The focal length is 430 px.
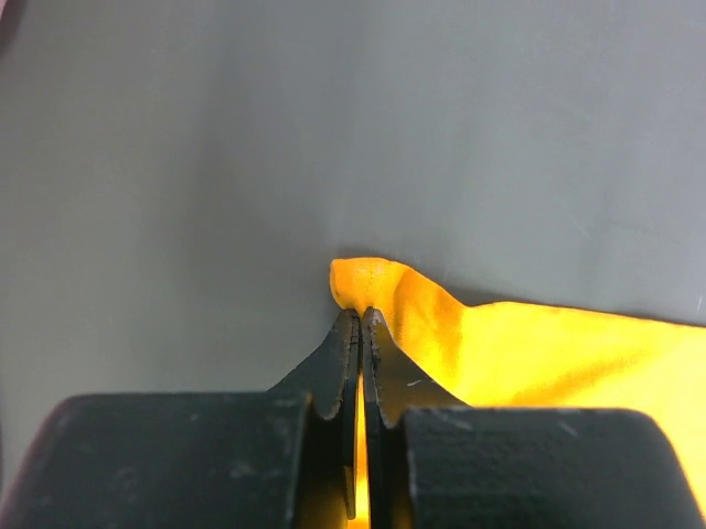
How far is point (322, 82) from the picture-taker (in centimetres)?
13.5

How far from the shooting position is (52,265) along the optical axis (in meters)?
0.132

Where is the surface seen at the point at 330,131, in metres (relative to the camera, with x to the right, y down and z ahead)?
(-0.009, -0.043, 0.138)

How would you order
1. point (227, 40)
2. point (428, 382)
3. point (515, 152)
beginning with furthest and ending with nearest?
point (515, 152), point (227, 40), point (428, 382)

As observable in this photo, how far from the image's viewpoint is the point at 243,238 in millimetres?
140

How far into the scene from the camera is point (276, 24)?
5.13 inches

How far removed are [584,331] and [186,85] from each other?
16.5 centimetres

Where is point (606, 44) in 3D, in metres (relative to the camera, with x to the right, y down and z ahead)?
(0.086, -0.077, 0.148)

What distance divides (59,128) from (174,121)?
0.033 meters

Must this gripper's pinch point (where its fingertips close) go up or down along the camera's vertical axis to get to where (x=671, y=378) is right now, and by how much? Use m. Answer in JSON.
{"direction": "down", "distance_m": 0.028}

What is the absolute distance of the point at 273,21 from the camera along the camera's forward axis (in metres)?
0.130

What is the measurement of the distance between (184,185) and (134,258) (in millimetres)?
28

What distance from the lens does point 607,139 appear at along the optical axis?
15.5cm

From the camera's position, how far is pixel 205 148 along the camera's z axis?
0.133 metres

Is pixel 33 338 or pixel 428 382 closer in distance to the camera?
pixel 428 382

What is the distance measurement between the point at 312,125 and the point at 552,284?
0.344 ft

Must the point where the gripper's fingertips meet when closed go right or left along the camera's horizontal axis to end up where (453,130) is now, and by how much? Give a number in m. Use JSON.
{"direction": "right", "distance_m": 0.031}

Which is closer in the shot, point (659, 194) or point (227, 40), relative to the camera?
point (227, 40)

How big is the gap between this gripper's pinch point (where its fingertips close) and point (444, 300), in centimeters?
3.0

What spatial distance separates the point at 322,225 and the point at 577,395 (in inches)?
4.70

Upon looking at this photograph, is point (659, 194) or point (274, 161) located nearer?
point (274, 161)

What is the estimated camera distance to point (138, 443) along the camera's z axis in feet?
0.106

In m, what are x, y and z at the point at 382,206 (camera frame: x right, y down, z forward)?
(0.008, -0.020, 0.146)

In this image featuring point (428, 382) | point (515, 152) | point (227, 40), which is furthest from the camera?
point (515, 152)

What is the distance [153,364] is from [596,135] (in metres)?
0.173

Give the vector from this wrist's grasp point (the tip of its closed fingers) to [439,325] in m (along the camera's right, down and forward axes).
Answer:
(0.028, 0.003, 0.005)

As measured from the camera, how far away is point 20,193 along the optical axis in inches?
4.99
